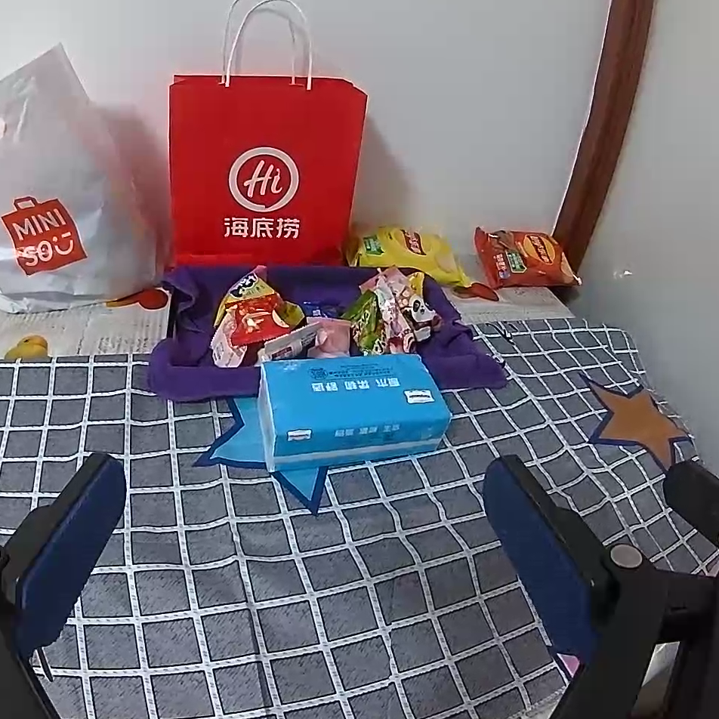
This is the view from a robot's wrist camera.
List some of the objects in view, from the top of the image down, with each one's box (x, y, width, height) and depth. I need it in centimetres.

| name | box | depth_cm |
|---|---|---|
| snack package | [474, 227, 106, 61] | 71.0 |
| snack package | [345, 227, 127, 59] | 68.4 |
| purple cloth bin | [147, 266, 361, 135] | 45.3 |
| snack package | [372, 274, 43, 79] | 48.7 |
| snack package | [342, 289, 45, 66] | 51.0 |
| snack package | [307, 316, 45, 43] | 51.6 |
| snack package | [258, 321, 61, 42] | 44.9 |
| blue tissue pack | [258, 354, 193, 118] | 37.6 |

